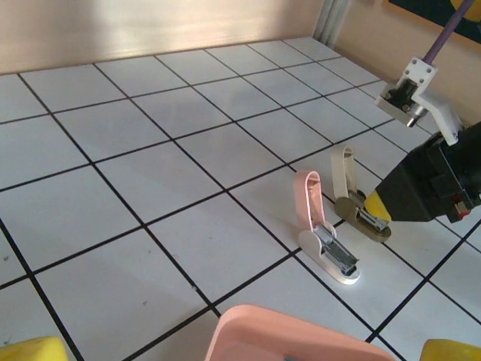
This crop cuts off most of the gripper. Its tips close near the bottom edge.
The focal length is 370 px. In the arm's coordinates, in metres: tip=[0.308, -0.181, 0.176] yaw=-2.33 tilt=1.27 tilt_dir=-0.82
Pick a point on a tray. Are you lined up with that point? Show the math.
Tray: pixel (309, 330)
Spot straight below the gripper: below the image
Error right in the image ≈ 0.074 m
Error up in the image ≈ 0.085 m
Image right, in the arm's axes = (cos(yaw), sin(yaw)) = (cos(-2.33), sin(-2.33)) = (-0.688, -0.725)
Image up, in the arm's axes = (-sin(yaw), cos(yaw)) = (0.725, -0.688)
Move = error right × image right + error up × image up = 0.074 × (-0.688, -0.725) + 0.085 × (0.725, -0.688) = (0.011, -0.112) m
New position = tip + move = (0.308, -0.181) + (0.011, -0.112) = (0.319, -0.293) m
Distance to move = √(0.011² + (-0.112)²) = 0.113 m
Lined up (within 0.02 m)? 0.113 ≥ 0.02, so no
